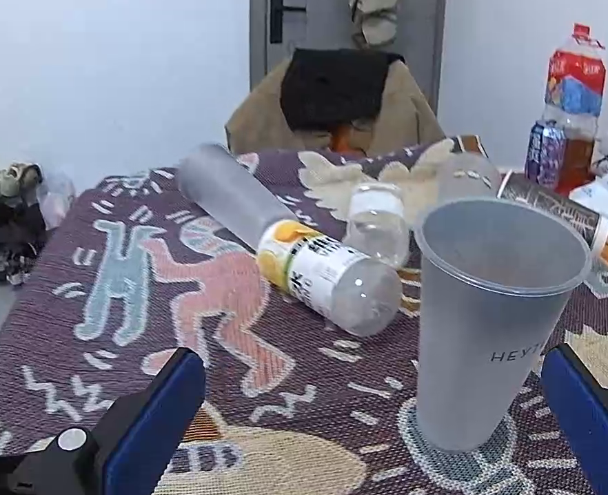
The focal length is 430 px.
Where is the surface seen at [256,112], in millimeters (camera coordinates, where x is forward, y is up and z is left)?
(1142, 374, 139)

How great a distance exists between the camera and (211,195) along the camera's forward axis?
19.83 inches

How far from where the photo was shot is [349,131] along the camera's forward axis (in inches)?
43.26

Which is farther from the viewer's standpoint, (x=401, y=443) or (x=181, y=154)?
(x=181, y=154)

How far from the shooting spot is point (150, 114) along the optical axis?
5.603 ft

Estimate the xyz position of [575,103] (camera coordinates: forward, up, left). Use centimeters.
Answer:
(58.2, 24.7, -45.5)

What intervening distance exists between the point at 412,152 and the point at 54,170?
1.729 metres

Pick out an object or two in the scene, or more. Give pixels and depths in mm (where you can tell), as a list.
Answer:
- yellow-labelled bottle (327, 275): 329 mm
- frosted tube (227, 197): 487 mm
- clear jar (378, 223)
- grey translucent plastic cup (492, 320): 164 mm

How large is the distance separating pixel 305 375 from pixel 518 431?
0.162 m

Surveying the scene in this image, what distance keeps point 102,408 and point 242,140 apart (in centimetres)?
98.4

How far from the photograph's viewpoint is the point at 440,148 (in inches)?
25.89

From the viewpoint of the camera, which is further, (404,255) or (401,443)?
(404,255)

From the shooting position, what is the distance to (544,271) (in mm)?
203

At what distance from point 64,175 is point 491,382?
2009mm

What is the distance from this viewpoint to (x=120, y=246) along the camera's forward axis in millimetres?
489

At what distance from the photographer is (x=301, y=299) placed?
1.189 feet

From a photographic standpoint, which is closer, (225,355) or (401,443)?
(401,443)

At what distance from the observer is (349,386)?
0.300 meters
